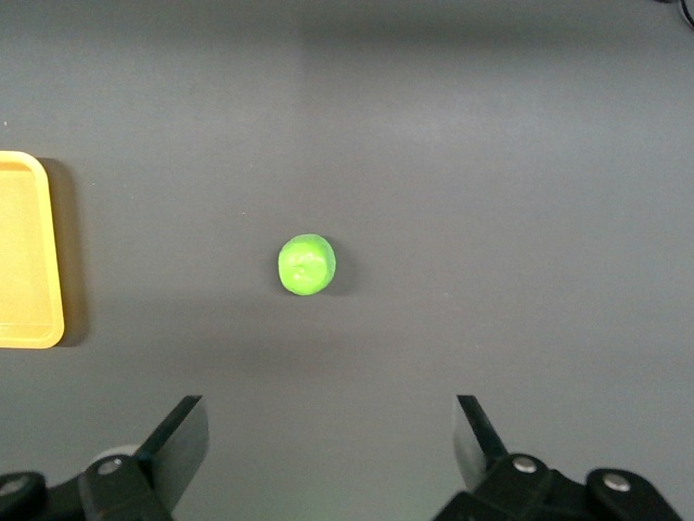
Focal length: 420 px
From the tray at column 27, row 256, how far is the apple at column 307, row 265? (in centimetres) 41cm
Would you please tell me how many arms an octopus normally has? Eight arms
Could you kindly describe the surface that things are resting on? It is a plain, smooth grey surface, such as a tabletop.
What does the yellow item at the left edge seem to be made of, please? Probably plastic
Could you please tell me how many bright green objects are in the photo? Just one
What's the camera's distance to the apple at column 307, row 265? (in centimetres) 50cm
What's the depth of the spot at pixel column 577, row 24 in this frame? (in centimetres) 50cm
